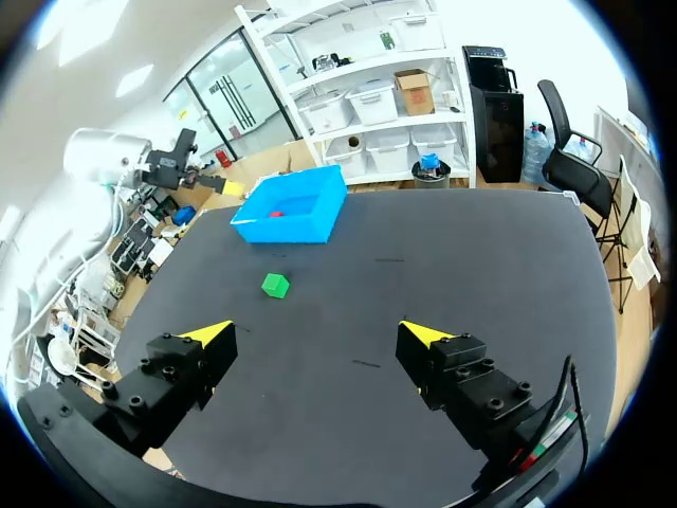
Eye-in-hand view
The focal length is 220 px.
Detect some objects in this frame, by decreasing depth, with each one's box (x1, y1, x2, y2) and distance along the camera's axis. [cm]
1. white storage bin: [325, 137, 367, 179]; 153.5 cm
2. white storage bin: [366, 128, 410, 174]; 136.1 cm
3. white storage bin: [411, 124, 457, 168]; 127.9 cm
4. white metal shelf: [345, 148, 470, 185]; 127.8 cm
5. white storage bin: [298, 91, 353, 133]; 124.9 cm
6. trash can: [411, 155, 451, 188]; 122.0 cm
7. white metal shelf: [311, 111, 466, 143]; 112.5 cm
8. white storage bin: [346, 79, 398, 125]; 108.7 cm
9. cardboard box: [395, 69, 435, 115]; 93.7 cm
10. blue plastic box: [231, 165, 347, 243]; 52.3 cm
11. green cube: [261, 273, 290, 298]; 35.5 cm

